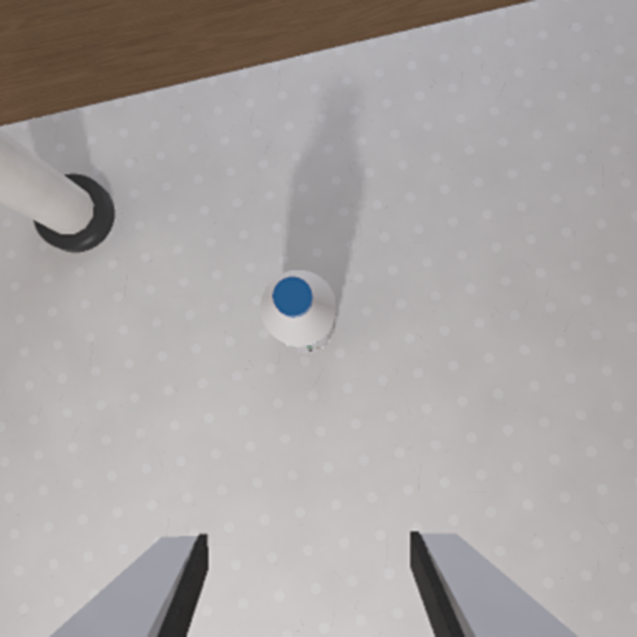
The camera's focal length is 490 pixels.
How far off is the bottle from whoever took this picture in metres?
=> 0.365
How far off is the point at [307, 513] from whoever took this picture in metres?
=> 0.527
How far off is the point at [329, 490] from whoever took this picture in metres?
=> 0.529
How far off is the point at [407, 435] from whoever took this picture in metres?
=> 0.531
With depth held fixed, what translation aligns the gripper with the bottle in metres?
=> left: 0.007, up: 0.038
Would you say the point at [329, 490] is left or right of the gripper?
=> right
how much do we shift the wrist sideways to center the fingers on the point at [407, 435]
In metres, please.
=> right: 0.109
